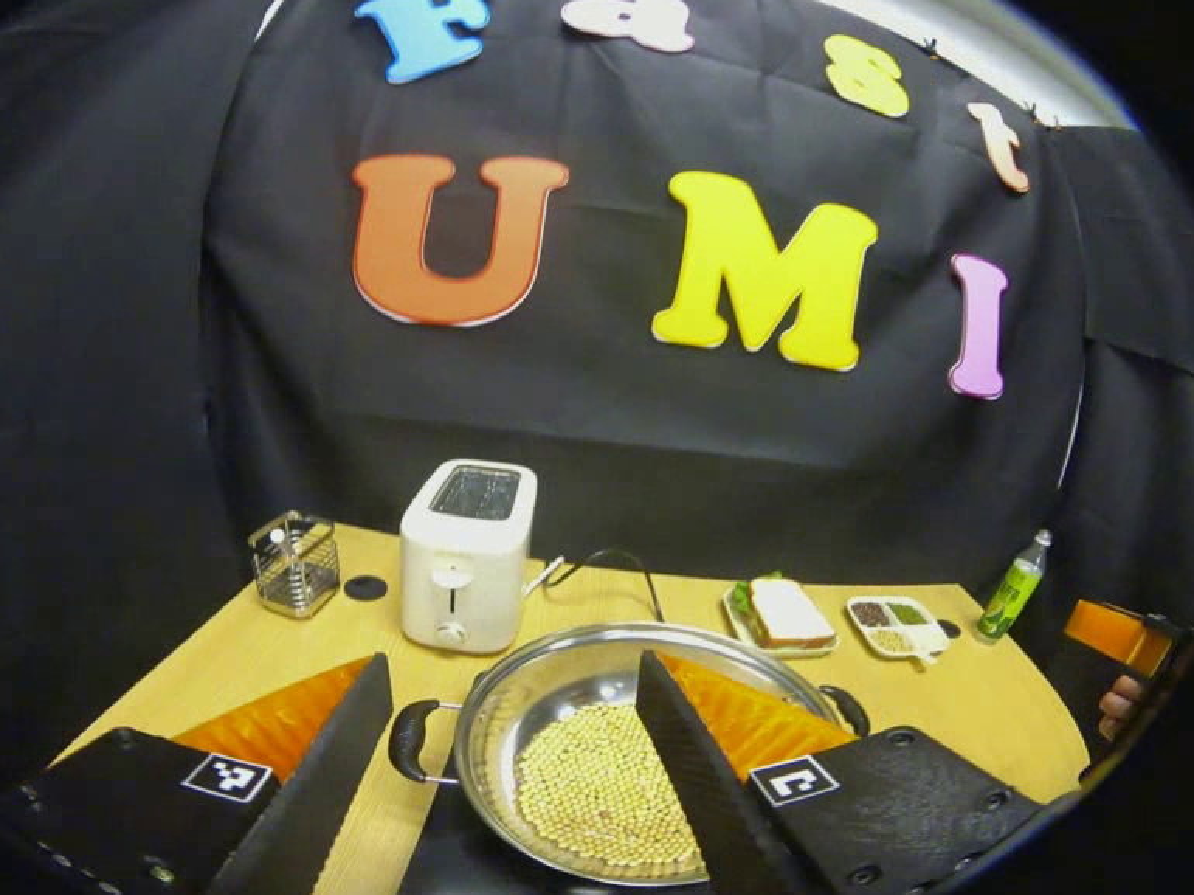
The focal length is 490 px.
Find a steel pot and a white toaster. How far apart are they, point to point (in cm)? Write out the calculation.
Steel pot: at (571, 672), depth ≈ 34.7 cm
White toaster: at (467, 520), depth ≈ 47.5 cm
Difference across the image ≈ 14.9 cm
Depth difference = 47.5 - 34.7 = 12.8 cm
Distance = √(difference across the image² + depth difference²) = √(14.9² + 12.8²) = 19.6 cm
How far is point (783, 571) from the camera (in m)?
0.786
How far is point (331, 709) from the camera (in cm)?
10.5
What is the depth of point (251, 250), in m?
0.644
